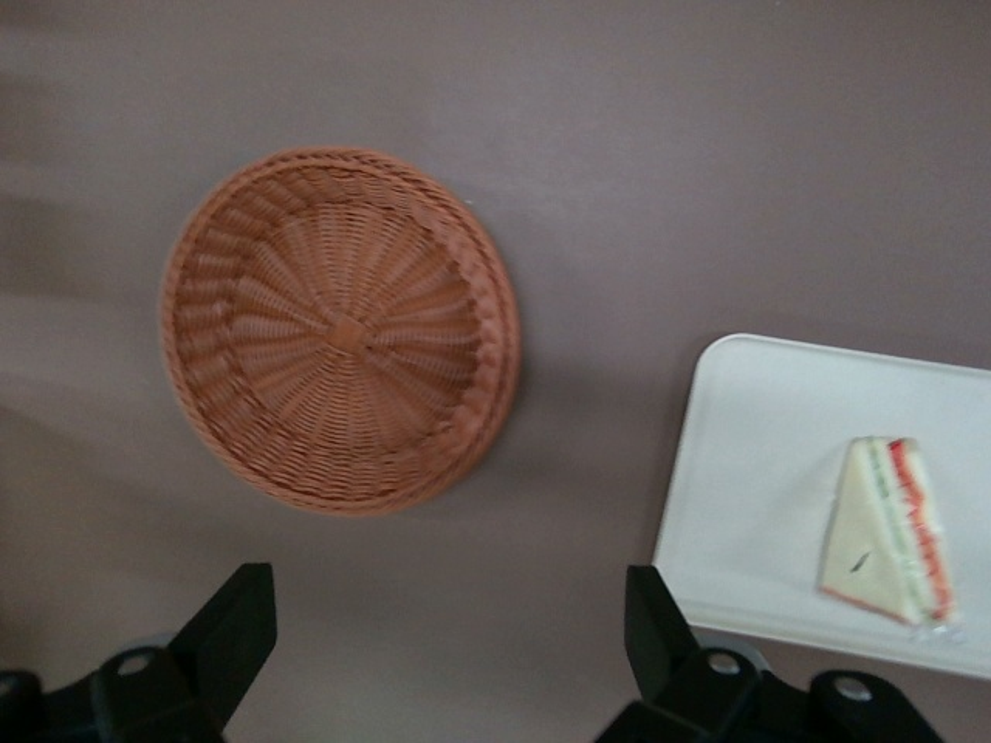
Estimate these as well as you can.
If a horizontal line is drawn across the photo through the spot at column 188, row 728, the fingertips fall above it.
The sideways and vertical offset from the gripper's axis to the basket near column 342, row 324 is 11.9 cm left and 4.1 cm up.
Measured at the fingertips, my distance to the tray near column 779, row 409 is 41.9 cm.
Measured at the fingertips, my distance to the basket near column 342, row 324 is 38.0 cm.
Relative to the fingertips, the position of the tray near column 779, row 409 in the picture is higher.
